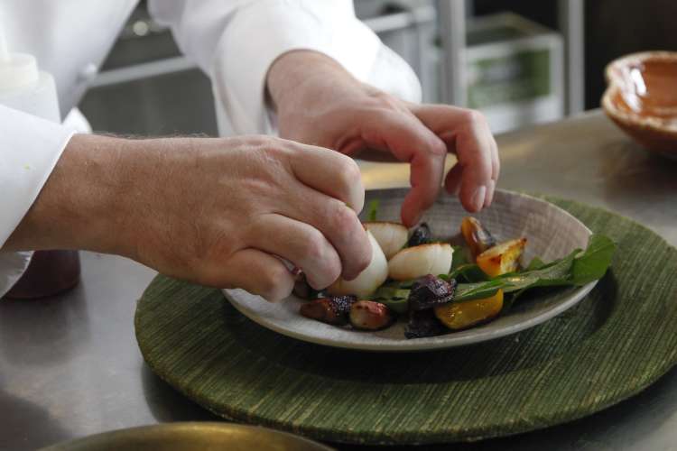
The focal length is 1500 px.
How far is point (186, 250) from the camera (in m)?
0.847
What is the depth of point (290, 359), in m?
0.850
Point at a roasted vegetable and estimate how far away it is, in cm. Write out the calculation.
Location: (469, 311)
Edges: (438, 318), (502, 303)
Size in the image = sqrt((502 - 438)^2 + (318 - 303)^2) = 66 px
Real size: about 3.7 cm
Depth = focal length * real size / size in the image = 1500 * 3.7 / 66 = 84.1 cm
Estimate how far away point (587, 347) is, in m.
0.834
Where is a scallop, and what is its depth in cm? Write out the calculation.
Location: (365, 276)
Edges: (344, 295), (384, 254)
Size in the image = sqrt((384 - 344)^2 + (295 - 254)^2) = 57 px
Real size: about 3.4 cm
Depth = focal length * real size / size in the image = 1500 * 3.4 / 57 = 89.5 cm
